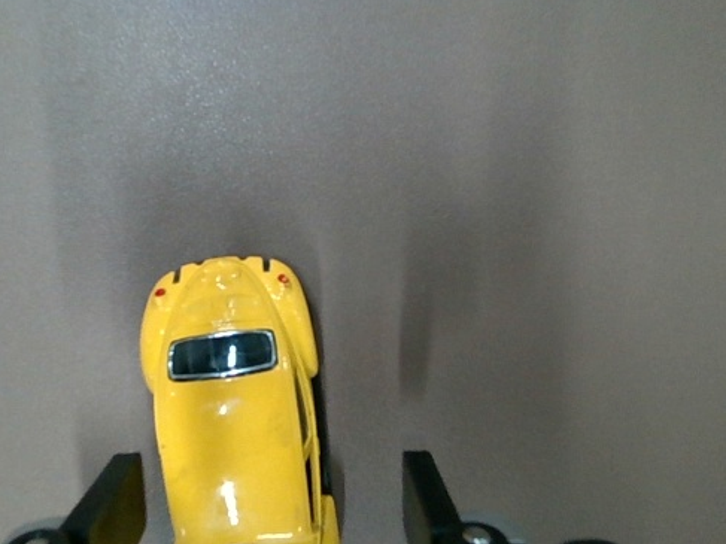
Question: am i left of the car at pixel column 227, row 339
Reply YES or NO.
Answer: NO

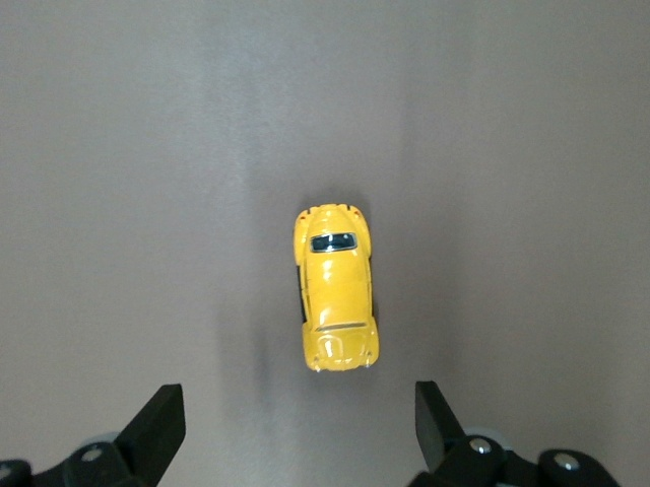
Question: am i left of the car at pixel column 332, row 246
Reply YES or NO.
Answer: YES

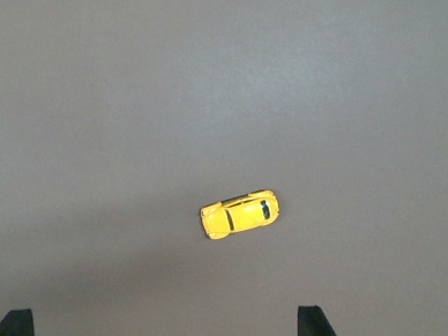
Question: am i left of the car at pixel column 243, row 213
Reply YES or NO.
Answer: YES

